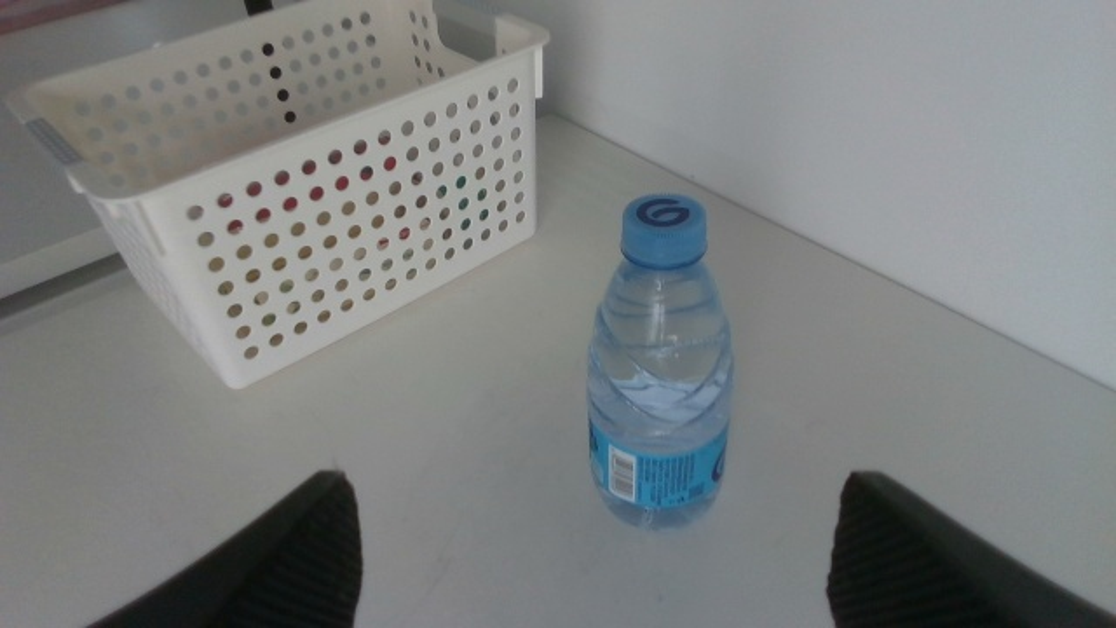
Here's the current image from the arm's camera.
1. To grab the dustbin at pixel (332,192), should the gripper move toward the left or right side of the image?
left
2. Would the dustbin at pixel (332,192) appear on the left or right if this photo were shown mirrored?
right
